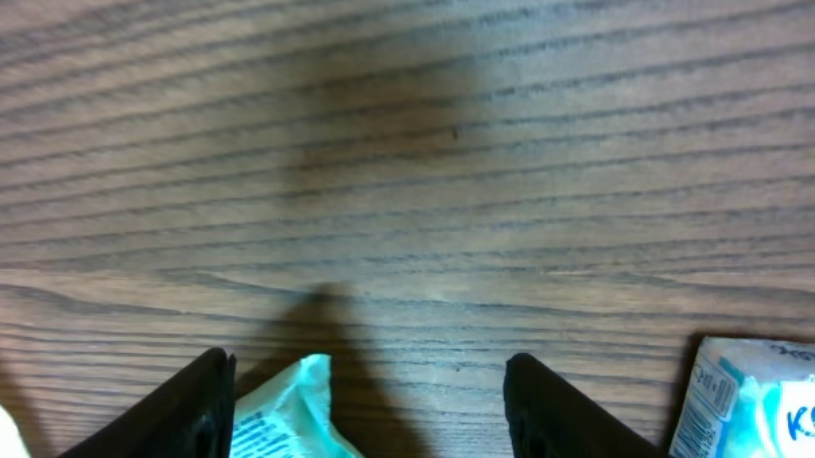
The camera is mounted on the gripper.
In image terms, is the wipes pack at pixel [748, 418] left of the end effector? Yes or no?
no

Up or down in the image to point at the barcode at pixel [697, 431]?
down

Does the barcode at pixel [697, 431] lie left or right of the jaws?
right

How far does the hand have to reach forward to get level with the wipes pack at pixel [748, 418]? I need it in m. Leave out the unit.
0.008

